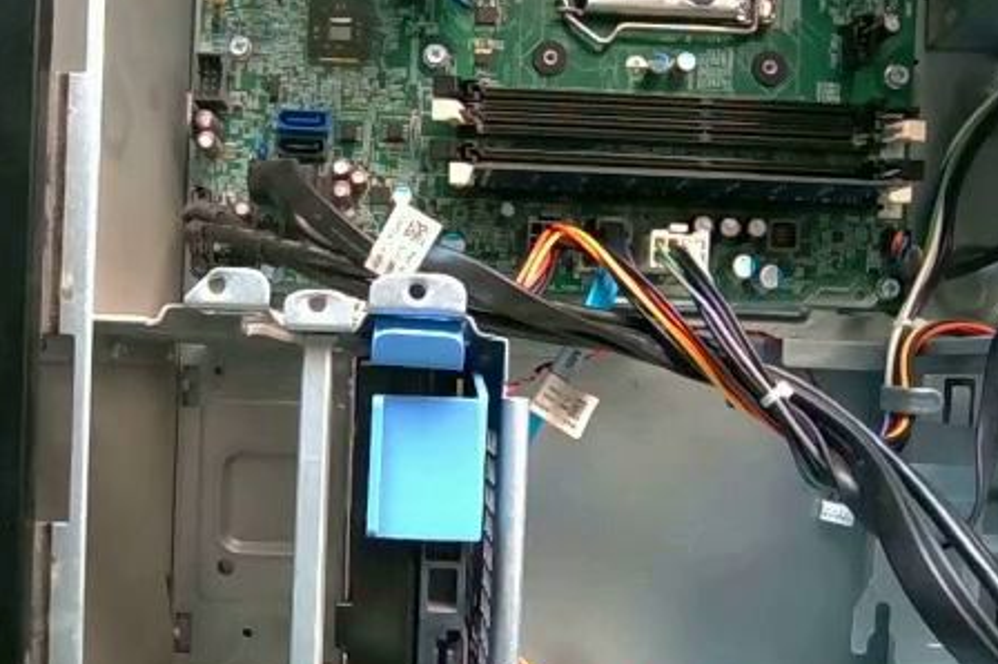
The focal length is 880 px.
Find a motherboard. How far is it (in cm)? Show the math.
Position in the image: (649, 41)
Opposite edges: (197, 77), (914, 77)
Span in pixels = 914 - 197 = 717 px
Real span ~ 24.1 cm
Distance = focal length * real span / span in pixels = 880 * 24.1 / 717 = 29.6 cm
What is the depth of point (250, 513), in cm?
31.3
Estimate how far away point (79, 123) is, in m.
0.148
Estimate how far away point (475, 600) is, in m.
0.168
